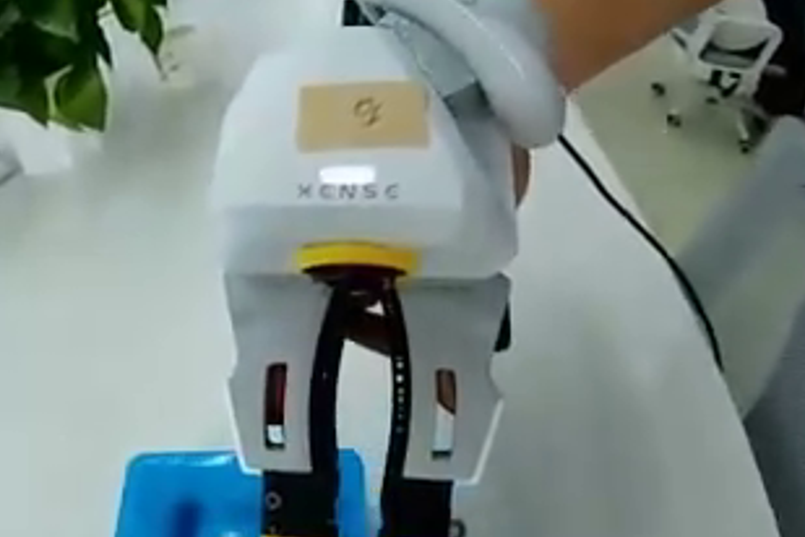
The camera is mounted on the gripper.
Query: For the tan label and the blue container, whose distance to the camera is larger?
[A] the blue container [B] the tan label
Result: [A]
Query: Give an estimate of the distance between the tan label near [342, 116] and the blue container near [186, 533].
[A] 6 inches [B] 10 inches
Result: [B]
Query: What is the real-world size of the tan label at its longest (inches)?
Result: 1 inch
